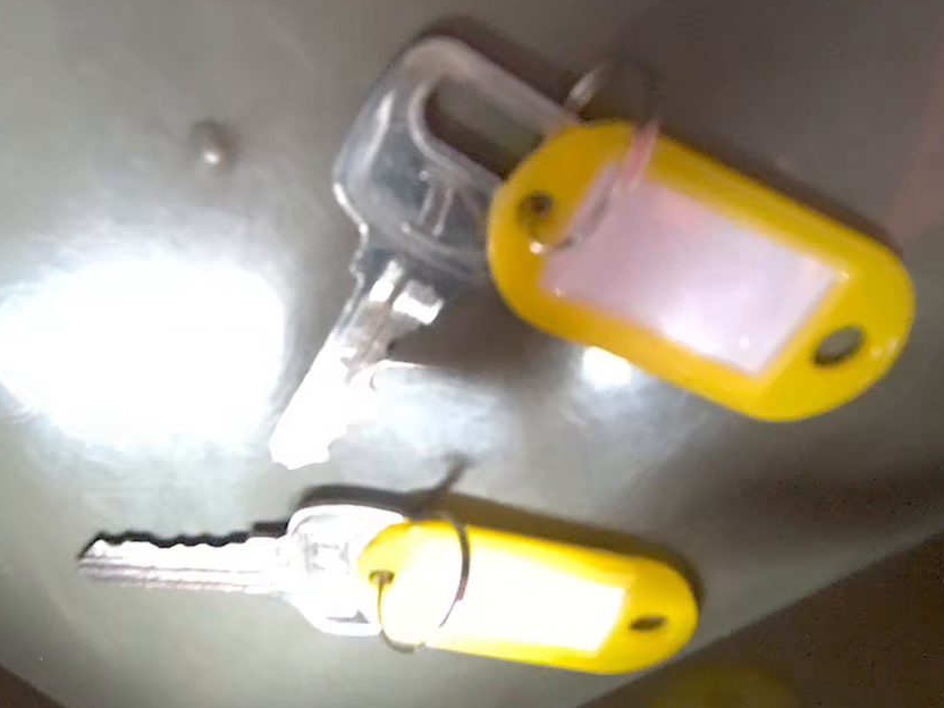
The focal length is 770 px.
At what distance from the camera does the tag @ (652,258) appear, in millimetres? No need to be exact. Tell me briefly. The tag @ (652,258) appears at a camera distance of 81mm.
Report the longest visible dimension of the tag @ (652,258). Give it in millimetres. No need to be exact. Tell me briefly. The longest visible dimension of the tag @ (652,258) is 48mm.
